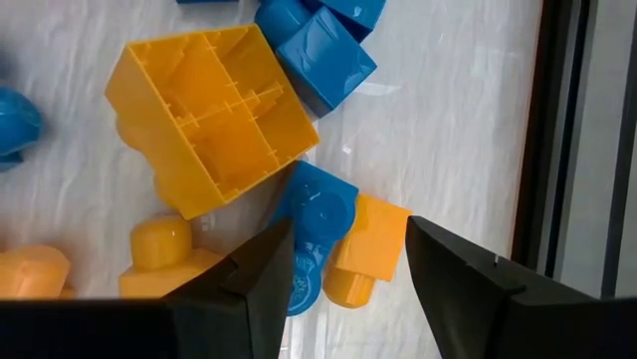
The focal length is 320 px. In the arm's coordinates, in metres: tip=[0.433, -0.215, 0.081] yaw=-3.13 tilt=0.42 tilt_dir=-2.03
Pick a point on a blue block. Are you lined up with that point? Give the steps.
Blue block: pixel (318, 224)
Where the gripper would land: (329, 225)
Offset right in the image ≈ -0.004 m
Offset up in the image ≈ 0.001 m
Image right, in the arm's axes = (cos(yaw), sin(yaw)) = (cos(-3.13), sin(-3.13)) = (-1.000, -0.012)
Image up, in the arm's axes = (-sin(yaw), cos(yaw)) = (0.012, -1.000)
Move = offset right × image right + offset up × image up = -0.004 × (-1.000, -0.012) + 0.001 × (0.012, -1.000) = (0.004, -0.001) m
Goal = tip + move = (0.433, -0.215) + (0.004, -0.001) = (0.437, -0.216) m
Distance to move = √(0.004² + (-0.001)²) = 0.004 m
Lined up (within 0.02 m)? 0.004 < 0.02, so yes
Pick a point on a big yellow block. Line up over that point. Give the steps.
Big yellow block: pixel (208, 110)
Where the gripper would land: (329, 225)
Offset right in the image ≈ -0.048 m
Offset up in the image ≈ 0.047 m
Image right, in the arm's axes = (cos(yaw), sin(yaw)) = (cos(-3.13), sin(-3.13)) = (-1.000, -0.012)
Image up, in the arm's axes = (-sin(yaw), cos(yaw)) = (0.012, -1.000)
Move = offset right × image right + offset up × image up = -0.048 × (-1.000, -0.012) + 0.047 × (0.012, -1.000) = (0.049, -0.046) m
Goal = tip + move = (0.433, -0.215) + (0.049, -0.046) = (0.482, -0.261) m
Distance to move = √(0.049² + (-0.046)²) = 0.067 m
Lined up already (within 0.02 m)? 0.067 ≥ 0.02, so no
